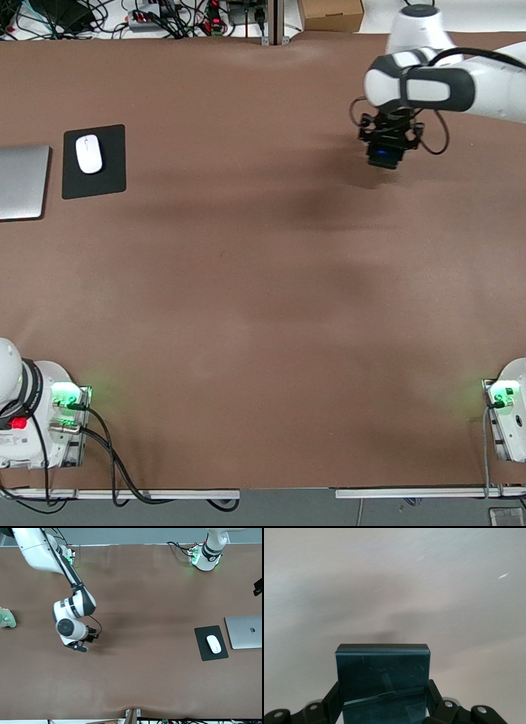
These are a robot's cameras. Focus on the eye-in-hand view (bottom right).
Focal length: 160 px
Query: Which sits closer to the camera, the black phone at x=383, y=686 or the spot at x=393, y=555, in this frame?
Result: The black phone at x=383, y=686
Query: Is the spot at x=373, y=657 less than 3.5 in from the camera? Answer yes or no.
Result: No
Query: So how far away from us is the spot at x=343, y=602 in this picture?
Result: 7.3 in
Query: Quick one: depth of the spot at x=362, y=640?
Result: 8.0 in
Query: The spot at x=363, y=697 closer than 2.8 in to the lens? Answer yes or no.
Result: No
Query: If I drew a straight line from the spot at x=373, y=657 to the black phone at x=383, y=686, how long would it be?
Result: 1.1 in
